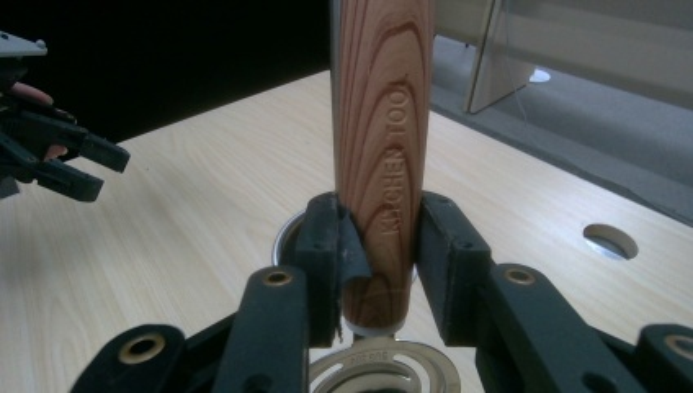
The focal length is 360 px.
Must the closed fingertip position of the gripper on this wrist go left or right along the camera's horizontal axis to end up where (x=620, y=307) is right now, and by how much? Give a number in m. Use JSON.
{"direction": "right", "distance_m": 0.232}

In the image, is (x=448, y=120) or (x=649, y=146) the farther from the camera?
(x=649, y=146)

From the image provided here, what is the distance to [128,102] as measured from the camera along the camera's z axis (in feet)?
3.44

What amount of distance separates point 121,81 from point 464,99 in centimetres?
171.8

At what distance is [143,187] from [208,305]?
0.21m

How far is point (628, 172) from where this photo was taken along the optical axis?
1.56 m

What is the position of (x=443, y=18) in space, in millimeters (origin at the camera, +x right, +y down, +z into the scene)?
(488, -882, 1762)

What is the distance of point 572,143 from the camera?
5.705 feet

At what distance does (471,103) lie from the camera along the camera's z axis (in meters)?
1.89

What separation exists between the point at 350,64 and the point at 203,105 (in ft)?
4.15

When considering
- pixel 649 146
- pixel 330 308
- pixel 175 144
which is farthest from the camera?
pixel 649 146

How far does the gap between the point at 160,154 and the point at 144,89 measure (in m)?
0.72

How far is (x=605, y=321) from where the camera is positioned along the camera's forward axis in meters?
0.30

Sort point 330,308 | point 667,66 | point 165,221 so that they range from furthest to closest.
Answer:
point 667,66 → point 165,221 → point 330,308

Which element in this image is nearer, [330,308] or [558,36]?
[330,308]

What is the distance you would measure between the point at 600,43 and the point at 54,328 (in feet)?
5.76

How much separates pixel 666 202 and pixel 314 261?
187.8 centimetres

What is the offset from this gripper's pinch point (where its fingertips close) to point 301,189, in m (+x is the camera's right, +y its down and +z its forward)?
(-0.063, -0.015, 0.319)

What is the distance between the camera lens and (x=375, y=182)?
8.7cm

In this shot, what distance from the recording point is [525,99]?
2.08 m

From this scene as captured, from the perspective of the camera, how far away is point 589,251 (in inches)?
13.98

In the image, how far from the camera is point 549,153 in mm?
1683

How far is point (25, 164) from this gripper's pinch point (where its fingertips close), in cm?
29.6

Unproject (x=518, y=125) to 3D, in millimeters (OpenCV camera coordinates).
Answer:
(915, -374, 1872)

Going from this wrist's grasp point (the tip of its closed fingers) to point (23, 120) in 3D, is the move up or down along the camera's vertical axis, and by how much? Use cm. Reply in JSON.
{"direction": "up", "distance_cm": 7.3}

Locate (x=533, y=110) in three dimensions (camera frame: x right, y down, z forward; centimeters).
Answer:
(105.3, -47.9, 198.3)
